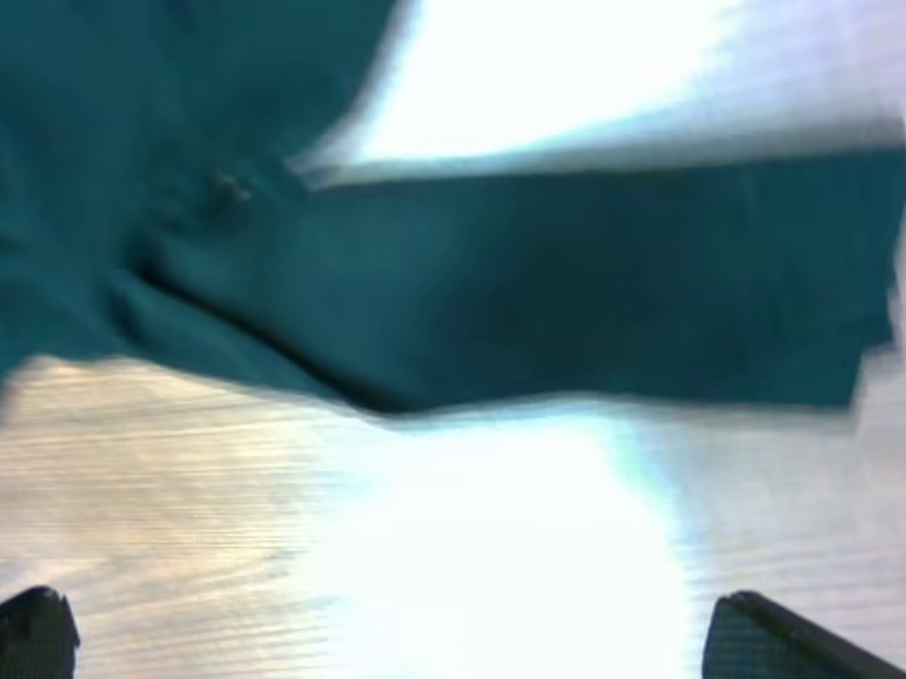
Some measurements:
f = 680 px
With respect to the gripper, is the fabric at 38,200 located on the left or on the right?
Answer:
left
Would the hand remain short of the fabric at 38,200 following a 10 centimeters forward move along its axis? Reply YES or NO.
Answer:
YES
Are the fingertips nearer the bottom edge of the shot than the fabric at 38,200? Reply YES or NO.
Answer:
YES
